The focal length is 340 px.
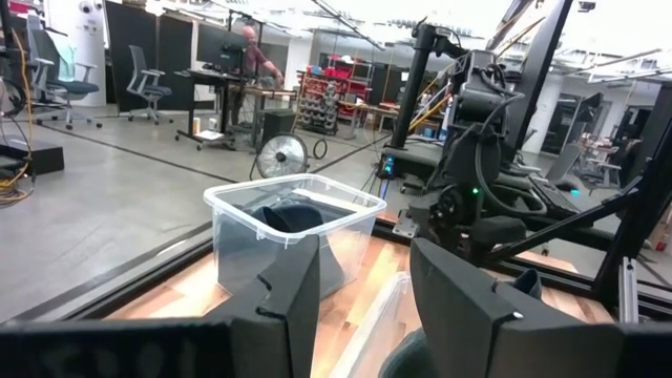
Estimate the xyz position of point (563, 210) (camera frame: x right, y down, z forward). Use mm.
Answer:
(706, 58, 1061)

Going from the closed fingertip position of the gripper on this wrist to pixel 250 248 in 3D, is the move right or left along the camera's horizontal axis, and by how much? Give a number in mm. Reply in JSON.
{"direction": "left", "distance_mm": 131}

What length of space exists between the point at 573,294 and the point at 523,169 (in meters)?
0.618

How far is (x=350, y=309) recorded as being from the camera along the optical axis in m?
0.570

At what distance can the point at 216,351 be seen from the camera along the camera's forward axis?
0.116 feet

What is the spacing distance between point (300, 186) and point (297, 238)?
254mm

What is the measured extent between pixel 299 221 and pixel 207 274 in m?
0.190

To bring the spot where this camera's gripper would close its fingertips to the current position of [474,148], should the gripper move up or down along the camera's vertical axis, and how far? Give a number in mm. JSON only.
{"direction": "up", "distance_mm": 75}

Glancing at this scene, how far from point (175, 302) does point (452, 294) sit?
53.2 centimetres

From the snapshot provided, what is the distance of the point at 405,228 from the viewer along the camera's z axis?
883 mm

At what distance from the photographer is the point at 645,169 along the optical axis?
687 mm

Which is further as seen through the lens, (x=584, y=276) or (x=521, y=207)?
(x=521, y=207)

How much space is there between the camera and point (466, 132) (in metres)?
0.430

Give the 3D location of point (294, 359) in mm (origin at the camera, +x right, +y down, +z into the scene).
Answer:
(-9, 34, 68)

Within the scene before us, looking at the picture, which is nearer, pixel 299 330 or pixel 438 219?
pixel 299 330

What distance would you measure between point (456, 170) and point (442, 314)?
398 mm

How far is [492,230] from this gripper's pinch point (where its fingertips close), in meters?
0.395

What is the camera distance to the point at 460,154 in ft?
1.450

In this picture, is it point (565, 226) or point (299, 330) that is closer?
point (299, 330)

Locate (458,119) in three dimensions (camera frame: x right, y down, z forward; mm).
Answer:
(170, -104, 483)

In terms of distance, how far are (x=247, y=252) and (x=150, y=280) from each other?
186mm

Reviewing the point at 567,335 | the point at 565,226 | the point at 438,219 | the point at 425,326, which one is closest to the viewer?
the point at 567,335

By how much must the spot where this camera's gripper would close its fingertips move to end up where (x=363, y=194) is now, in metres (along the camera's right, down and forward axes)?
(0.036, -0.014, 0.524)

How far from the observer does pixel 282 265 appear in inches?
3.22

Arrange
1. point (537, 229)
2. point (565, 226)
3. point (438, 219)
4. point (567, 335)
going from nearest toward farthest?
point (567, 335)
point (438, 219)
point (565, 226)
point (537, 229)

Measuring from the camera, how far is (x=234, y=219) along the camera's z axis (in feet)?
1.504

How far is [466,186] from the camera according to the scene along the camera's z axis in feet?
1.498
